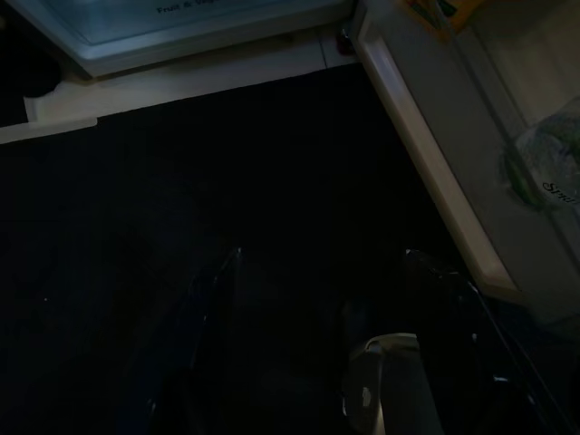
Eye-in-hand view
What's the 3D distance the spot at (16, 114) to the spot at (17, 266)? Roughly is fine. -> 9 in
What distance is the spot at (222, 53) from the camera at? Roughly is fine. -> 21 in
How long would a straight line from the spot at (150, 203) to the spot at (129, 305) be? Roughly is fine. -> 6 in
what is distance of the spot at (150, 203) to the camera
Roughly is fine. -> 21 in
How far is the spot at (209, 212) from the spot at (222, 53)? Roughly is fine. -> 9 in
In this picture, how far from the camera is the spot at (129, 305)? Roughly is fine. -> 20 in
